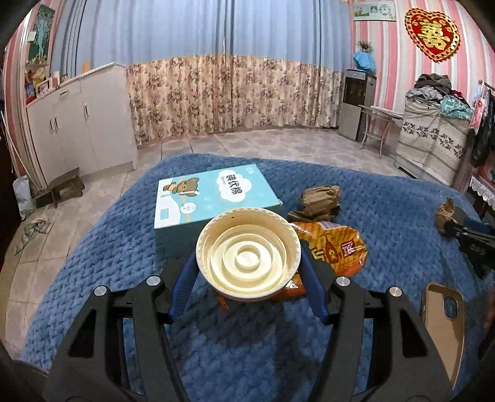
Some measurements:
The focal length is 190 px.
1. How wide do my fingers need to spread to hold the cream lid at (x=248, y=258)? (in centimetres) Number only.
6
